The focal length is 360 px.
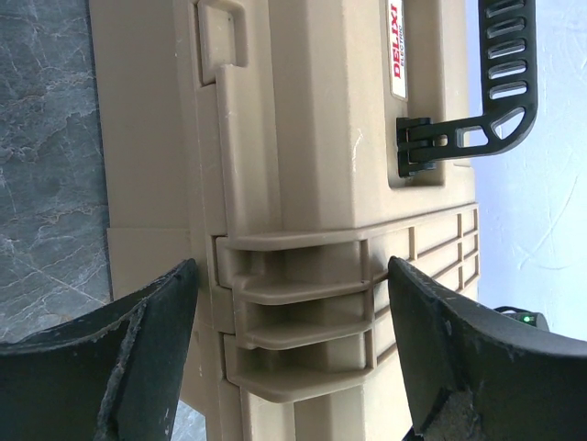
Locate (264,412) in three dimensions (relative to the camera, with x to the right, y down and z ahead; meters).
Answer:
(-0.014, 0.076, 0.143)

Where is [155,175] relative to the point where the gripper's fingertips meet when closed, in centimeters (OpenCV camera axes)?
(-8.2, -4.6, 6.0)

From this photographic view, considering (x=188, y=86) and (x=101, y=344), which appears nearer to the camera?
(x=101, y=344)

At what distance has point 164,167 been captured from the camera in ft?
0.66

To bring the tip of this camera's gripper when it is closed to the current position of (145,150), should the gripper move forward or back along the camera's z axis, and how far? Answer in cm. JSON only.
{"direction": "forward", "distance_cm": 6.7}

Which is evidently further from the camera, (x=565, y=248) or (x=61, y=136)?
(x=565, y=248)

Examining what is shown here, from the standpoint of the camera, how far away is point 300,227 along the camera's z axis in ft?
0.46

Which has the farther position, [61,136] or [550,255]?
[550,255]

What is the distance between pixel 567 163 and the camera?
605 millimetres

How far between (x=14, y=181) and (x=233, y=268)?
186mm

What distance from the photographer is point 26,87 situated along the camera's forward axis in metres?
0.23

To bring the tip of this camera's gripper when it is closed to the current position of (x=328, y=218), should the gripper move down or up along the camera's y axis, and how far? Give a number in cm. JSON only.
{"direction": "up", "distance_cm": 2.1}

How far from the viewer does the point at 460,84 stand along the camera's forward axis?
0.27 m

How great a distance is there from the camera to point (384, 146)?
156 mm

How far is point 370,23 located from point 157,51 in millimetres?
119

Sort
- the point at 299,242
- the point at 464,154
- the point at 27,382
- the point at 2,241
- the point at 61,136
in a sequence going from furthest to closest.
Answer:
1. the point at 61,136
2. the point at 2,241
3. the point at 464,154
4. the point at 299,242
5. the point at 27,382

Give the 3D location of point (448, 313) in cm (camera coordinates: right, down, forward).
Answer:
(3.8, 2.3, 9.0)

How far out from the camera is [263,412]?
0.14m

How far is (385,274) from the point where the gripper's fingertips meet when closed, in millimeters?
38

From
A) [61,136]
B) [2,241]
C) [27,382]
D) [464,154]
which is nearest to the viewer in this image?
[27,382]

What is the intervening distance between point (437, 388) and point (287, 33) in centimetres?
12.9

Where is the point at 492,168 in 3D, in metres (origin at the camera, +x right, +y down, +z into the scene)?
(0.366, -0.100, 0.673)

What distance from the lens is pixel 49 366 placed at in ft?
0.19

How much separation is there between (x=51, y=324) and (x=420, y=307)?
24.9 centimetres

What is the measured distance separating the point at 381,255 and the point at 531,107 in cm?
10.7

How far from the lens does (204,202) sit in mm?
142

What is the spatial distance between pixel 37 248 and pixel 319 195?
0.690 feet
